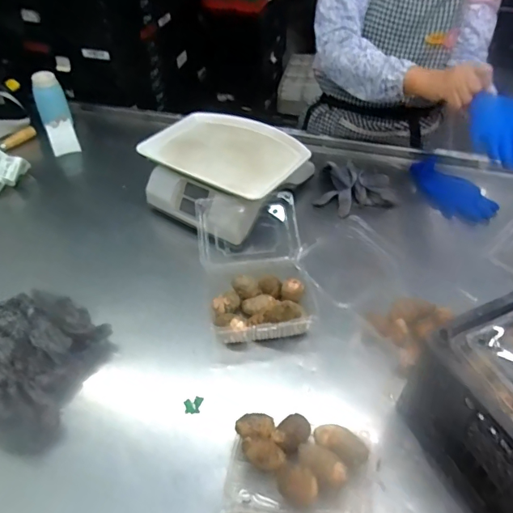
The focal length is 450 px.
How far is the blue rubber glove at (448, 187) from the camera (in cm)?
95.4
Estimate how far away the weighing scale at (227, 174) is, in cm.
92.1
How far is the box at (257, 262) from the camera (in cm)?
76.5
